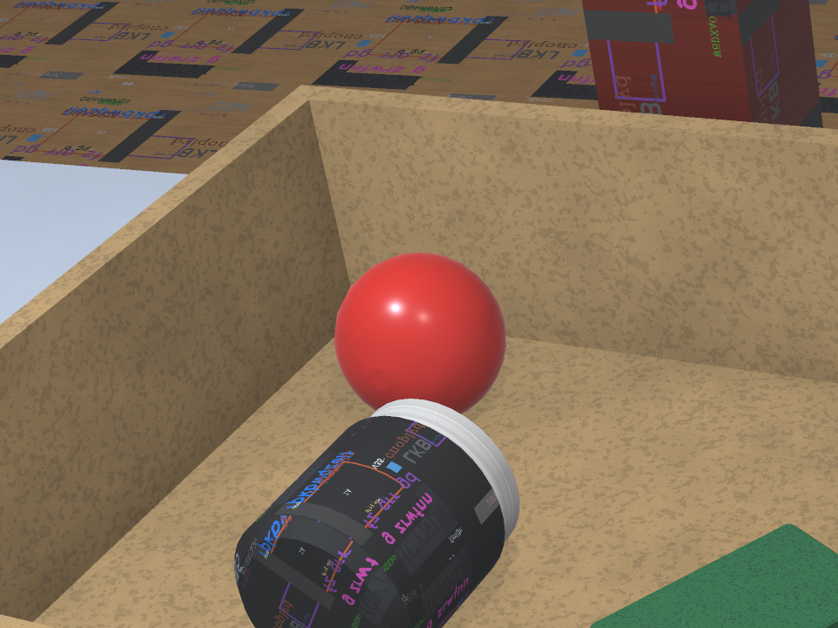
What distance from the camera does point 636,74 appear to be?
106.8 centimetres

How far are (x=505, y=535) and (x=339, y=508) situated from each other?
91mm

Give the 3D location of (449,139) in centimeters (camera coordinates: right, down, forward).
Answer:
(1.4, -7.9, 110.9)

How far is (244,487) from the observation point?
1079 mm

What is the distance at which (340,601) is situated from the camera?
0.906 metres

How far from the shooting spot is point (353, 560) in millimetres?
894

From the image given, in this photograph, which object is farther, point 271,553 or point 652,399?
point 652,399

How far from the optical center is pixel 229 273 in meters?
1.105

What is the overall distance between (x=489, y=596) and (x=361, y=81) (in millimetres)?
2288

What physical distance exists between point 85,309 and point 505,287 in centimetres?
21.3

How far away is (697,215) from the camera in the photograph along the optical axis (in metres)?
1.058

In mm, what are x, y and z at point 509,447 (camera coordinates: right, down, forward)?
(39, 58, 1068)

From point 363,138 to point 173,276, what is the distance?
12.3 cm

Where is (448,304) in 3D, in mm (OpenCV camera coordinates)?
(13, -4, 1055)

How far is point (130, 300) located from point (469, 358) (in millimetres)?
147

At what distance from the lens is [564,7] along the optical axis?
3.317 metres

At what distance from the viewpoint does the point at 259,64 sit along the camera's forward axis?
3.336 m

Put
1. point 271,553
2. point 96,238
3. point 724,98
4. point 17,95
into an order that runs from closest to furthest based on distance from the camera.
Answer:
point 271,553, point 724,98, point 96,238, point 17,95

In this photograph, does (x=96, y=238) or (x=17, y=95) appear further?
(x=17, y=95)

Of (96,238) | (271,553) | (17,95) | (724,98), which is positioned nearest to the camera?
(271,553)

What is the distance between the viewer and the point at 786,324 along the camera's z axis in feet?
3.488

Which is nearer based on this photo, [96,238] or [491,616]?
[491,616]

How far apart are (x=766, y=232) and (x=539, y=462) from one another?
0.138 metres
